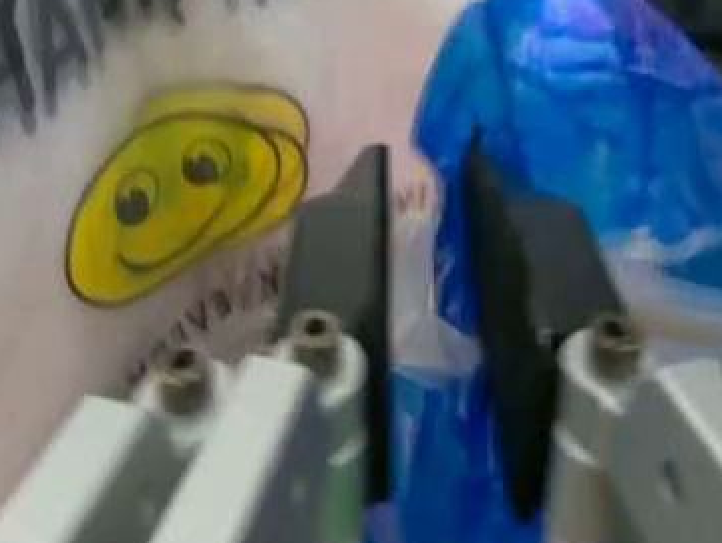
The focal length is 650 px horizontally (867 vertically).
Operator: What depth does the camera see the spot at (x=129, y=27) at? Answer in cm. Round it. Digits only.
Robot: 27
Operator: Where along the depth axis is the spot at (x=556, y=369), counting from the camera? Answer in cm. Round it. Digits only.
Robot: 9
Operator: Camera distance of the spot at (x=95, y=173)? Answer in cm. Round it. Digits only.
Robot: 27
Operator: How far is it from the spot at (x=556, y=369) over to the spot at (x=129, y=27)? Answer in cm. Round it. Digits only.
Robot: 23
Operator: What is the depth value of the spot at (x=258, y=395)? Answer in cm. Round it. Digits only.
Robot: 8
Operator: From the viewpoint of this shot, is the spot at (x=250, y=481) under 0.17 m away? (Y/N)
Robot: Y
